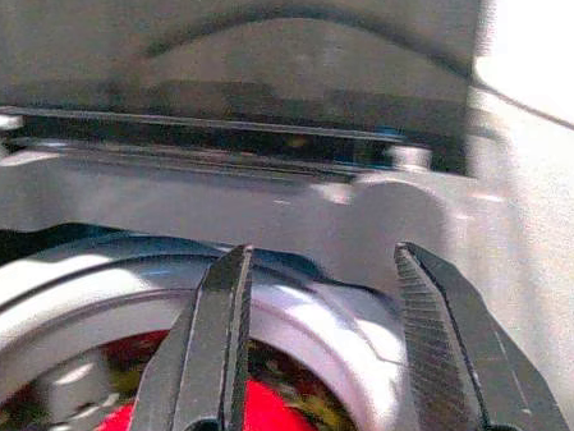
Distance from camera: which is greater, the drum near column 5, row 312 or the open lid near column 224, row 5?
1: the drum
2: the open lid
1: the drum
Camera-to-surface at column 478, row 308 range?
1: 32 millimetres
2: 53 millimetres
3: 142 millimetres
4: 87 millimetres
4: 87 millimetres
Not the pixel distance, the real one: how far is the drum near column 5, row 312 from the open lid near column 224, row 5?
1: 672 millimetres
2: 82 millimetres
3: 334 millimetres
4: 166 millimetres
3: 334 millimetres
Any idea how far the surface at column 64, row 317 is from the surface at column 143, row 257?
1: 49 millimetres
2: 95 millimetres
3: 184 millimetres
2: 95 millimetres
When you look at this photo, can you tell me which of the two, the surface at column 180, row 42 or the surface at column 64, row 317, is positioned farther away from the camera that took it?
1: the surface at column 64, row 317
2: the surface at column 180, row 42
1: the surface at column 64, row 317
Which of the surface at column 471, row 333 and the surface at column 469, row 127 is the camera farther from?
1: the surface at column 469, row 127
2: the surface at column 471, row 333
1: the surface at column 469, row 127
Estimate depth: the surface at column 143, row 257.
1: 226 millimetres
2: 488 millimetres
2: 488 millimetres
